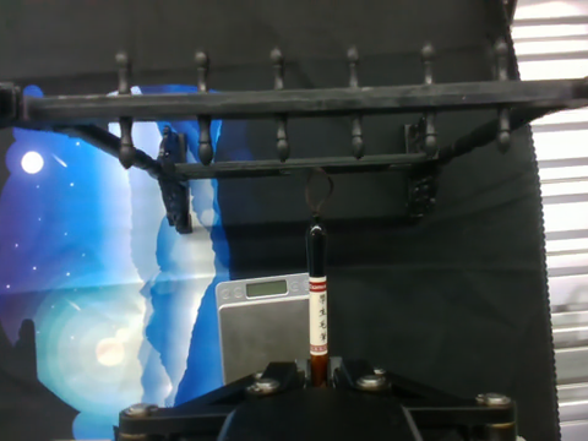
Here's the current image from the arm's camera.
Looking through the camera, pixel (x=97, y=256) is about 59.5 centimetres away.
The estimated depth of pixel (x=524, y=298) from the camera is 59.6 centimetres.
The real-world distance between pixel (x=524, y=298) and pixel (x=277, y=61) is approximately 45.6 centimetres.
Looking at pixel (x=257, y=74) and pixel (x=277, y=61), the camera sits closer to pixel (x=277, y=61).
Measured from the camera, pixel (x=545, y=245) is 59.8 centimetres away.
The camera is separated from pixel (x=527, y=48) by 60.3 centimetres.
